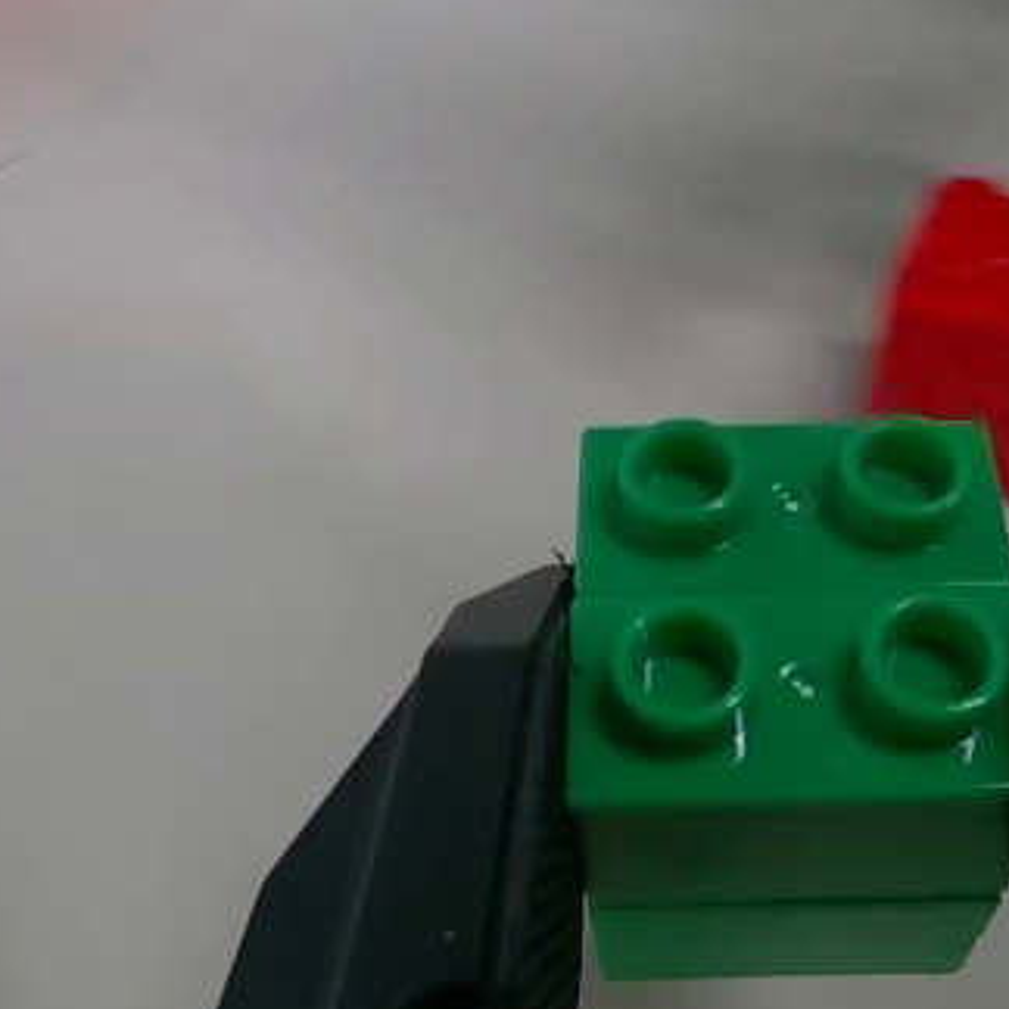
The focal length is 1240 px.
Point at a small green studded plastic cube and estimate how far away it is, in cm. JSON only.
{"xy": [808, 727], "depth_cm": 7.8}
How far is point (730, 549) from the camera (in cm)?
8.8
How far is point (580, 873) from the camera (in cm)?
8.1
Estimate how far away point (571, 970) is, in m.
0.074
